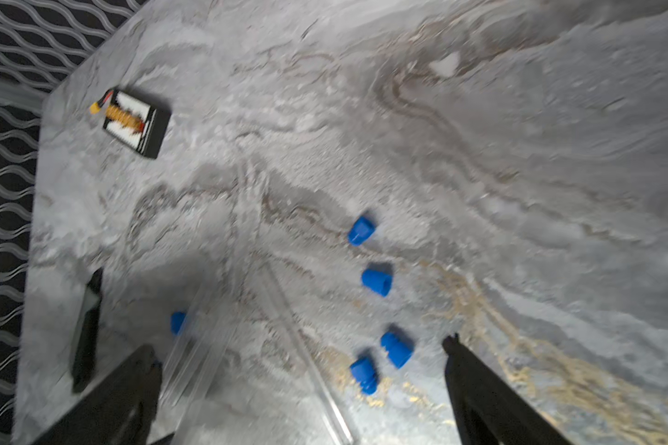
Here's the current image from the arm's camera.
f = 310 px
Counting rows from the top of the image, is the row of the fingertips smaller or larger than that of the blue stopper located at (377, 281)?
larger
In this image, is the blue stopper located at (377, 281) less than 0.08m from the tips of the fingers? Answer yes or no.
no
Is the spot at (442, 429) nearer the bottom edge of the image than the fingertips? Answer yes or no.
yes
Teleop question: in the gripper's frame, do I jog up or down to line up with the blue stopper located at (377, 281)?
down
